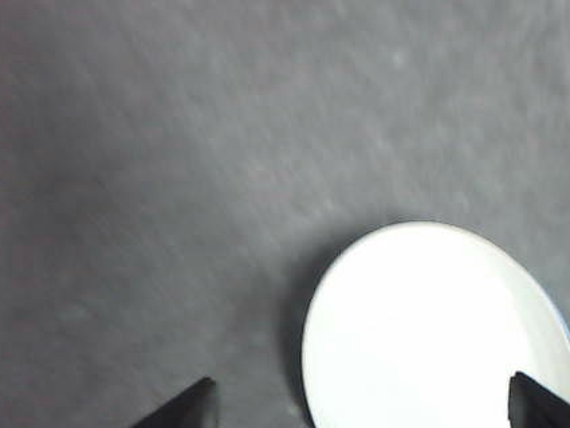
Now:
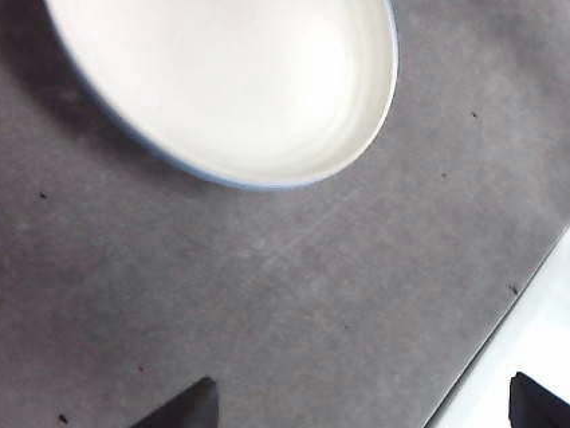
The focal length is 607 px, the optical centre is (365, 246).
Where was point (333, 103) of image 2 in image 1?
hidden
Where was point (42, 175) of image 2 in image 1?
out of view
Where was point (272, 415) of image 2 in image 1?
out of view
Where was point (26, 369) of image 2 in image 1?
out of view
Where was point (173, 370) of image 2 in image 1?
out of view
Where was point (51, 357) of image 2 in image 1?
out of view
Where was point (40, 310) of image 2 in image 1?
out of view
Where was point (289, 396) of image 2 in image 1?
out of view
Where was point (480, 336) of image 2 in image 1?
out of view
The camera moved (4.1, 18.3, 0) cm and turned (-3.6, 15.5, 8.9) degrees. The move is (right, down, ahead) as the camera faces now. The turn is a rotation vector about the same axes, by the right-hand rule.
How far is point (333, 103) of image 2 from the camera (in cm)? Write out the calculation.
Match in image 1: hidden, so can't triangulate
Estimated depth ≈ 44.4 cm
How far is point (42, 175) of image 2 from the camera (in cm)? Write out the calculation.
Match in image 1: out of view, so can't triangulate
Estimated depth ≈ 34.1 cm
